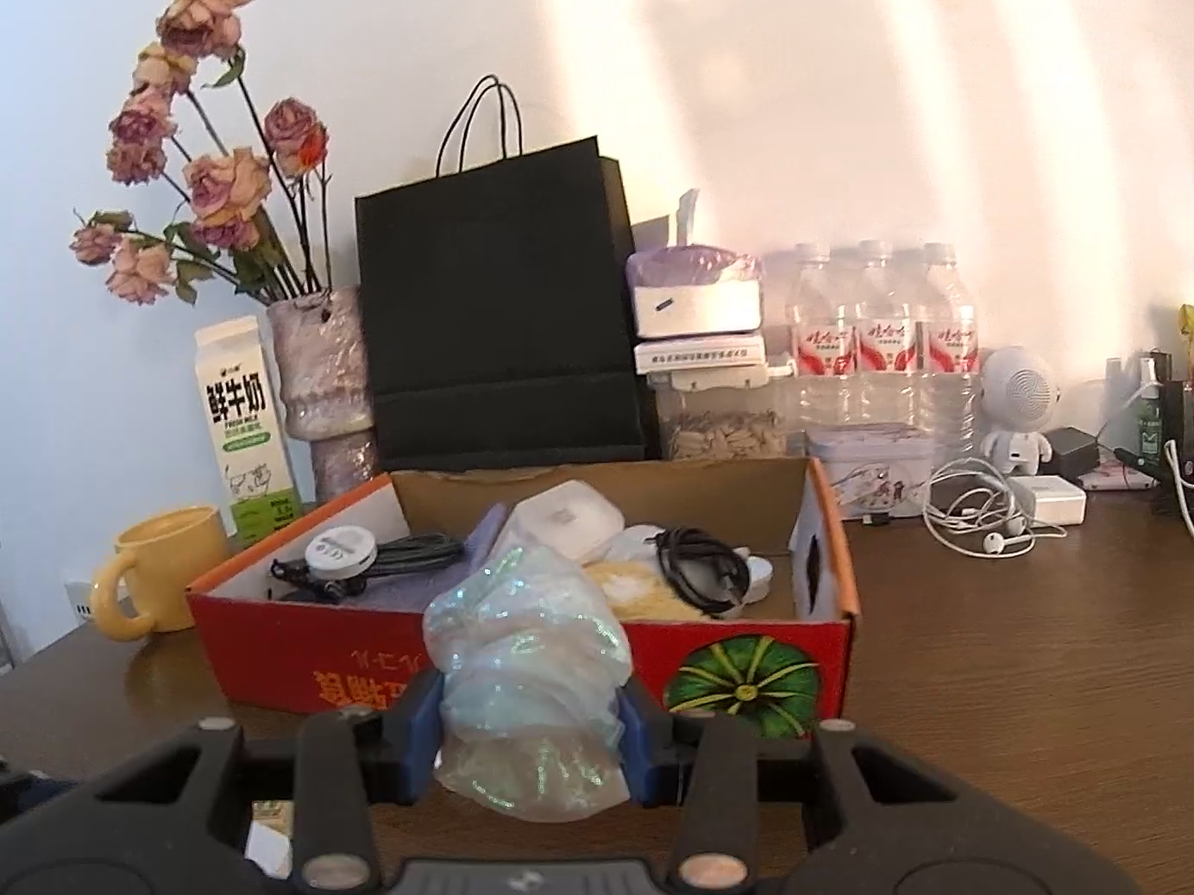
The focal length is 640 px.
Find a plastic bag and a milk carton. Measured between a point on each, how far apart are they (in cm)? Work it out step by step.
Plastic bag: at (526, 640), depth ≈ 12.9 cm
Milk carton: at (234, 383), depth ≈ 58.5 cm
Gap in the image plane ≈ 34.0 cm
Depth gap = 58.5 - 12.9 = 45.6 cm
Total distance = √(gap in the image plane² + depth gap²) = √(34.0² + 45.6²) = 56.9 cm
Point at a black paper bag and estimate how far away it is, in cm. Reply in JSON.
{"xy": [498, 321], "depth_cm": 53.8}
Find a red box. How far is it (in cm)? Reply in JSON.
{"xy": [273, 655], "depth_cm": 30.5}
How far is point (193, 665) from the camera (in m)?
0.392
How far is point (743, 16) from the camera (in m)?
0.453
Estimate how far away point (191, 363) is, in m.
0.804
